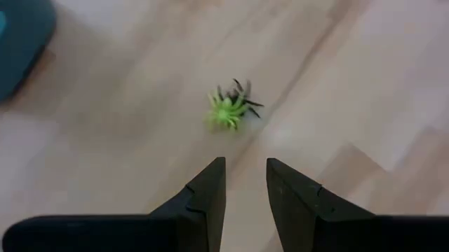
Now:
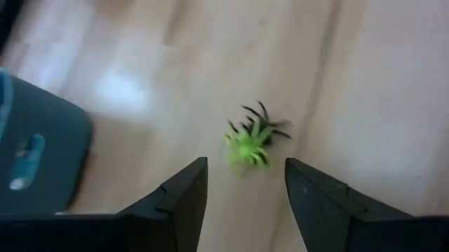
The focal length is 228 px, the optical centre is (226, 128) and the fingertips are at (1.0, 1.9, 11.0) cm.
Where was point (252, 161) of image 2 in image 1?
[226, 124]
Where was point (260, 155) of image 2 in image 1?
[234, 122]
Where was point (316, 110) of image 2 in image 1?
[286, 99]
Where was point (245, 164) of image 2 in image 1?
[219, 124]
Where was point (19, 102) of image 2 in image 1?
out of view
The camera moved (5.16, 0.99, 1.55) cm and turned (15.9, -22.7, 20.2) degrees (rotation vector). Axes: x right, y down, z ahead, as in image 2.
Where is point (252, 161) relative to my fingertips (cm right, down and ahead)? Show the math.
Same point in image 1: (226, 124)
Lens distortion: small
Without the rotation = (226, 124) rotated by (-15.9, 22.7, -20.2) degrees = (332, 173)
Disparity in x = 332 - 252 = 80 px
Pixels from centre = 332 - 226 = 106 px
Depth = (focal length × move right - pixels from centre × move ahead) / disparity = (228 × 5.16 - 106 × 1.55) / 80 = (1176.48 - 164.3) / 80 = 1012.18 / 80 = 12.7 cm
Right of the camera = (x - centre x) × depth / focal length = (252 - 226) × 12.7 / 228 = 1.4 cm
Down from the camera = (y - centre y) × depth / focal length = (161 - 128) × 12.7 / 228 = 1.8 cm
Offset = (right, down, depth) - fingertips = (1.4, 1.8, 12.7) - (1.0, 1.9, 11.0) = (0.4, -0.1, 1.7) cm
Between the fingers? no
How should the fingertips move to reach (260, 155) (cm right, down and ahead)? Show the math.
Same point in image 1: (234, 122)
Lens distortion: small
Without the rotation = (234, 122) rotated by (-15.9, 22.7, -20.2) degrees = (340, 168)
Disparity in x = 340 - 260 = 80 px
Pixels from centre = 340 - 226 = 114 px
Depth = (focal length × move right - pixels from centre × move ahead) / disparity = (228 × 5.16 - 114 × 1.55) / 80 = (1176.48 - 176.7) / 80 = 999.78 / 80 = 12.5 cm
Right of the camera = (x - centre x) × depth / focal length = (260 - 226) × 12.5 / 228 = 1.9 cm
Down from the camera = (y - centre y) × depth / focal length = (155 - 128) × 12.5 / 228 = 1.5 cm
Offset = (right, down, depth) - fingertips = (1.9, 1.5, 12.5) - (1.0, 1.9, 11.0) = (0.9, -0.4, 1.5) cm
Between the fingers? no
